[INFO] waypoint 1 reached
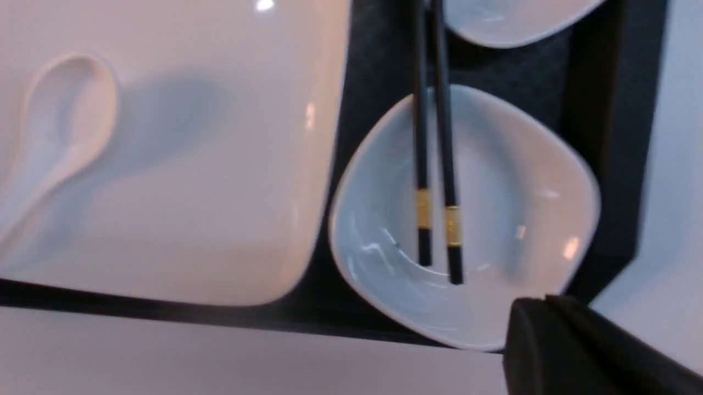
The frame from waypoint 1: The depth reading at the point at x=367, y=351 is 30 centimeters.
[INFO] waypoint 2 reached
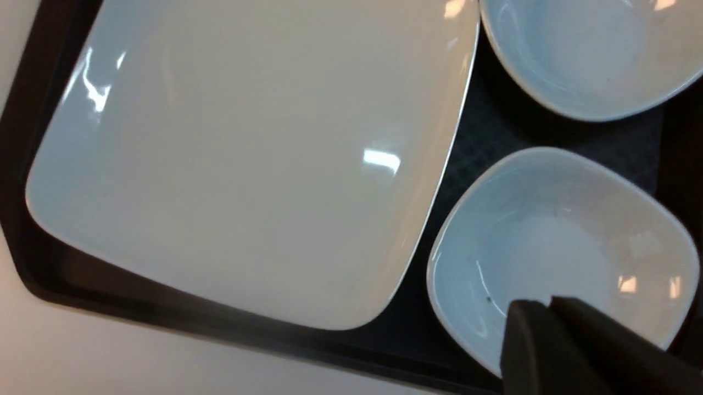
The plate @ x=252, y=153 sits 32 centimeters from the camera.
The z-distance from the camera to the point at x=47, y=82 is 33 centimeters.
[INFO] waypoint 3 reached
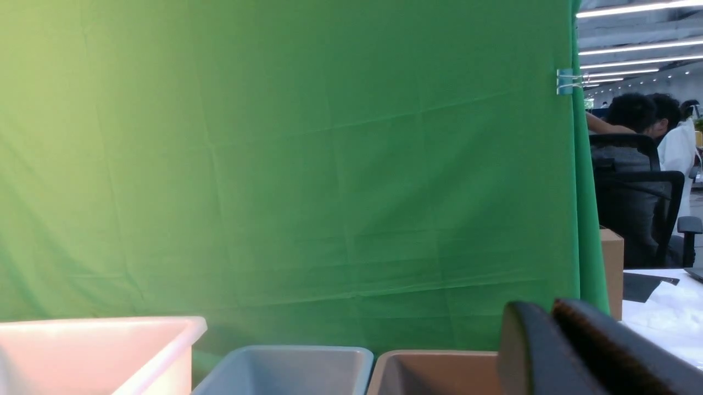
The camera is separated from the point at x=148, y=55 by 71 centimeters.
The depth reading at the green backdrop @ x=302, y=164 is 71 centimeters.
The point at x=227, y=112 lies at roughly 71 centimeters from the camera.
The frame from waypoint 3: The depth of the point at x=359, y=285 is 74 centimeters.
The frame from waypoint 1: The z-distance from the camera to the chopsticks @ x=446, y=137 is 26 centimeters.
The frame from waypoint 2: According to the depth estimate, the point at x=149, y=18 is 34 centimeters from the camera.
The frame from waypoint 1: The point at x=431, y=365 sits 30 centimeters from the camera.
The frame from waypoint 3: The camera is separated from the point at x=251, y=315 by 79 centimeters.
